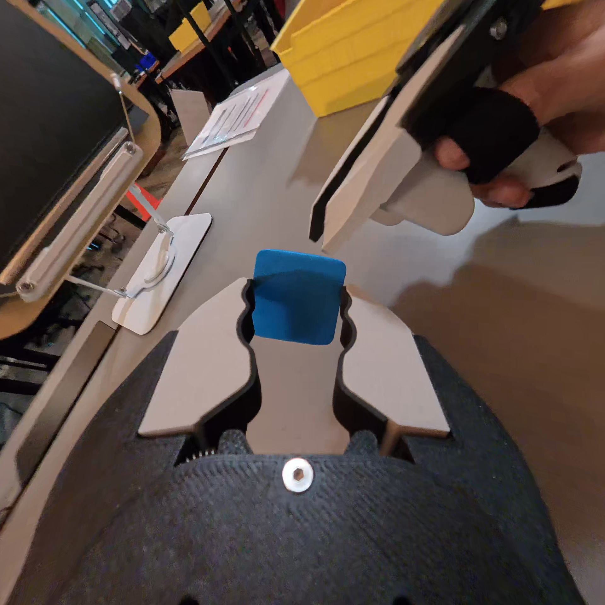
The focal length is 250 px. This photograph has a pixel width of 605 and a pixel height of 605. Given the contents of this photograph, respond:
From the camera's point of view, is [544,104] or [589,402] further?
[589,402]

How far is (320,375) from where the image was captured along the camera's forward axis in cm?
20.7

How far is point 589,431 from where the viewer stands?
0.403 ft

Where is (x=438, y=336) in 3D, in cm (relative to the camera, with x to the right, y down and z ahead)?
(9.4, 2.3, 17.5)

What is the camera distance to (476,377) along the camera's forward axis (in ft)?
0.506

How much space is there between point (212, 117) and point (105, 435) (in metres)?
0.840

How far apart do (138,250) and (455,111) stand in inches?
23.93

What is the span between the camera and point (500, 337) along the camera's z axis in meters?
0.157

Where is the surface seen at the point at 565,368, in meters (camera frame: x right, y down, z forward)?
(0.141, 0.035, 0.136)

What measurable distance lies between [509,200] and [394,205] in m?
0.074

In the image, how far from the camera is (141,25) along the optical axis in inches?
91.63

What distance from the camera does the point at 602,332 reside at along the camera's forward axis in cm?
13.5

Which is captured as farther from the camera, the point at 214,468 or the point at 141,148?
the point at 141,148

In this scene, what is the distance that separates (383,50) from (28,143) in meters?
0.391

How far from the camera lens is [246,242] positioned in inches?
13.64

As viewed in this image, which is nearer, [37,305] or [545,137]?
[545,137]

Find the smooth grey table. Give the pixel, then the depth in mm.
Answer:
(491, 360), 154 mm

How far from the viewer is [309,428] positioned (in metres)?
0.193
